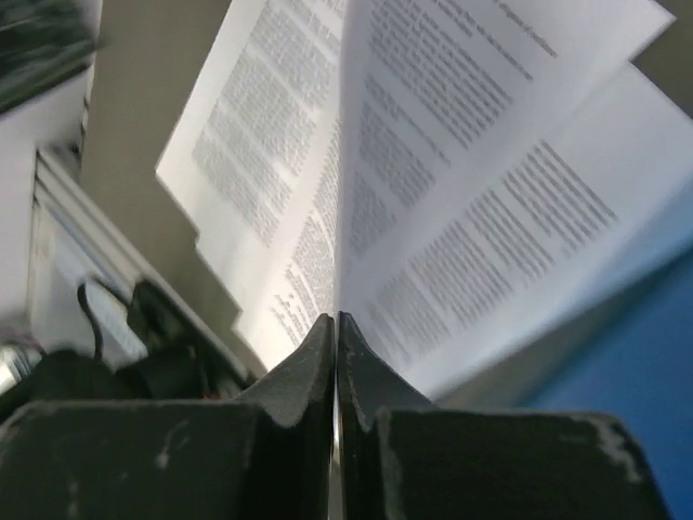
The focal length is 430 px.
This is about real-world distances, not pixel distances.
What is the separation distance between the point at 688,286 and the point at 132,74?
407 millimetres

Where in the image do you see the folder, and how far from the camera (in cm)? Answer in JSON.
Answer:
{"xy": [644, 379], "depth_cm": 21.1}

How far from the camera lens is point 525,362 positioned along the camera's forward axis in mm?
245

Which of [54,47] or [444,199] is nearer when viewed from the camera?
[444,199]

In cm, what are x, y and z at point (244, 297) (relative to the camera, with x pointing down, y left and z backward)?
(2.8, 8.5, -35.3)

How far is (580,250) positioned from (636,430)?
9.8cm

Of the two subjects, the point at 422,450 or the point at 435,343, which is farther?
the point at 435,343

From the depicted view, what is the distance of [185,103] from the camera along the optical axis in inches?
12.96

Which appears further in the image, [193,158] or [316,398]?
[193,158]

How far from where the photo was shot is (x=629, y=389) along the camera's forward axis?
0.216m

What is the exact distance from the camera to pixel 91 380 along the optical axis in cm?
30.8

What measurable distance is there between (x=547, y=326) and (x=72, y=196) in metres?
0.469

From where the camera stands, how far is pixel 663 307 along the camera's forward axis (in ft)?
0.665

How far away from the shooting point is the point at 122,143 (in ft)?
1.250

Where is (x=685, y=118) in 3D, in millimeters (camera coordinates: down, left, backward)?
(-63, -147, -182)

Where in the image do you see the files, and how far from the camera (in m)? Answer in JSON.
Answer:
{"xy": [466, 141], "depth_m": 0.231}

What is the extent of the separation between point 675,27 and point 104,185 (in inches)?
17.50

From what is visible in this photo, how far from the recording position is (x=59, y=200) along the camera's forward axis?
0.463 m

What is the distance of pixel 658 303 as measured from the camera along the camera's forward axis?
20.4 cm
